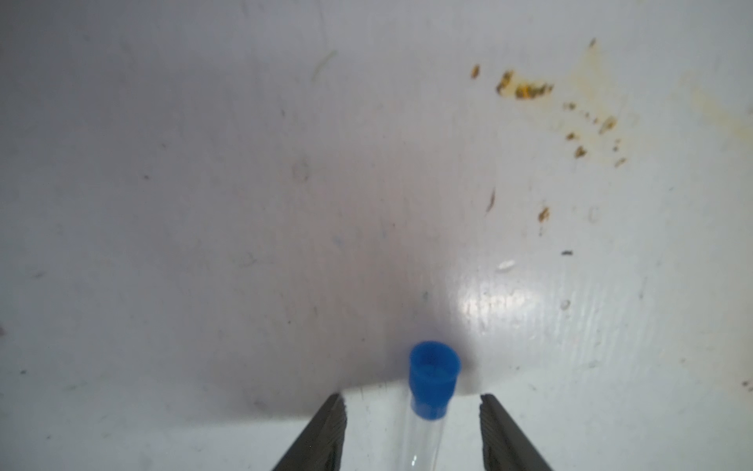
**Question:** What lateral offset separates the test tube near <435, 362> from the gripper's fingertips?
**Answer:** right by 1.5 centimeters

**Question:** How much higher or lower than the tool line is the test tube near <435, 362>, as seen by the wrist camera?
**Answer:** up by 1.4 centimeters

